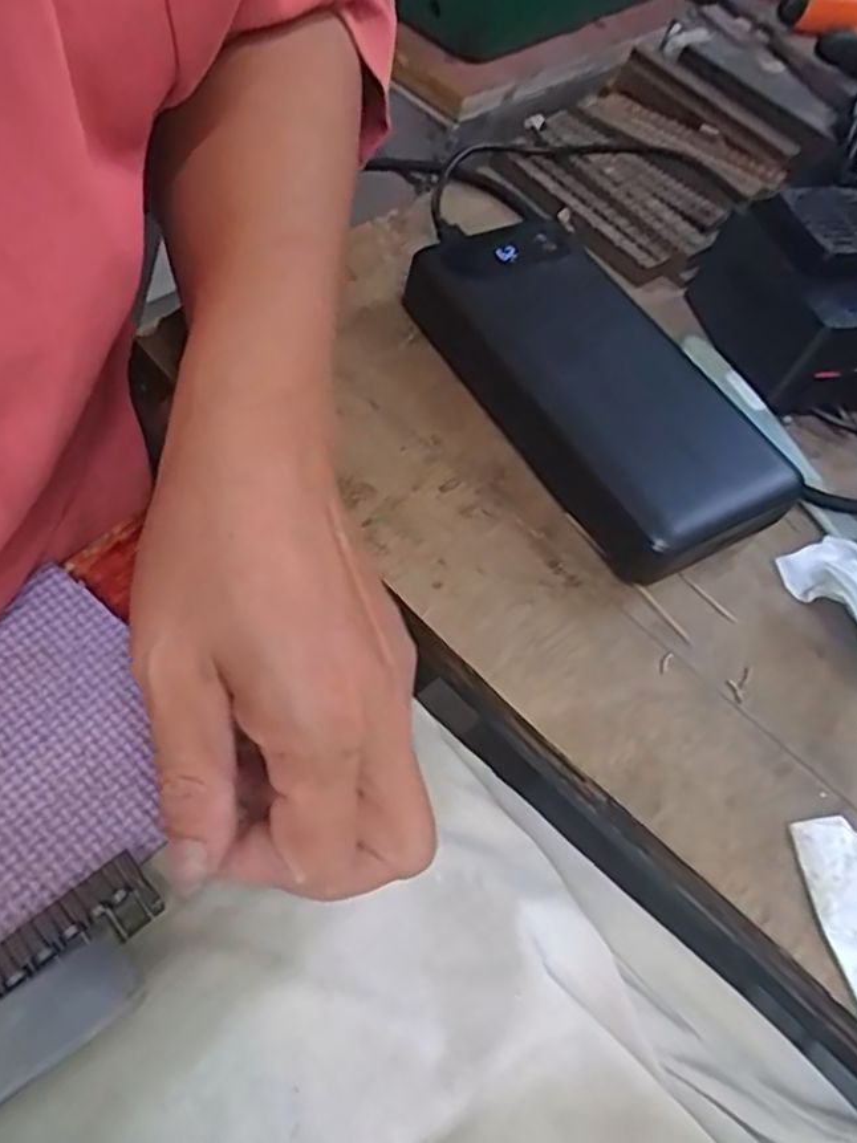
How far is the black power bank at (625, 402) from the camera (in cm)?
30.3
